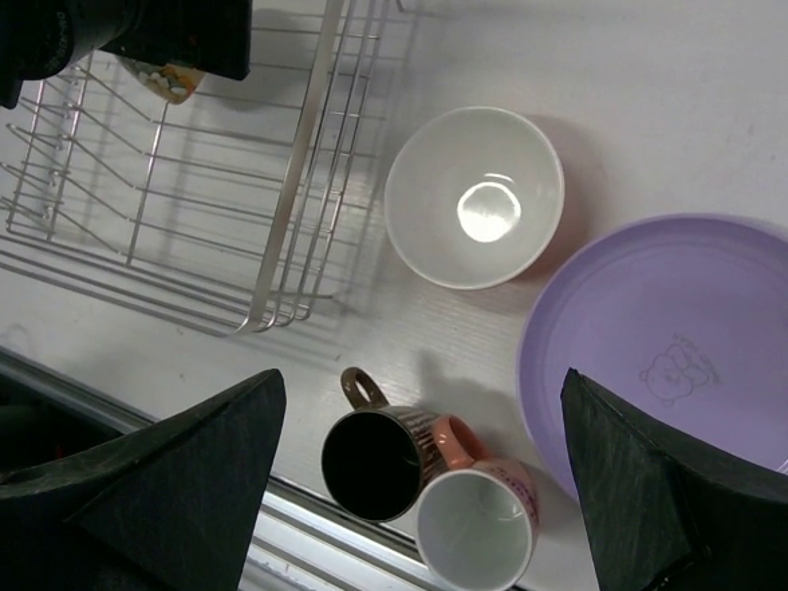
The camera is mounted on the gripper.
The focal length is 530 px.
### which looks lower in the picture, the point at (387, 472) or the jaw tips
the point at (387, 472)

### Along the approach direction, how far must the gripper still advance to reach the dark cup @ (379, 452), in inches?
around 3.1 in

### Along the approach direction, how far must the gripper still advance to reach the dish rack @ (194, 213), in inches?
around 11.6 in

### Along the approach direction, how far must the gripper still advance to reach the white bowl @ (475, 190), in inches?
around 9.3 in

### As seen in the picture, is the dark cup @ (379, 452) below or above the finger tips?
below

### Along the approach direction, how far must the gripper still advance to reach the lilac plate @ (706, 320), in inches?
around 5.2 in

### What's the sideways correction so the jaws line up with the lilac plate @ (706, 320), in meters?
0.173 m to the right

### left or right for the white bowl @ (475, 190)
right

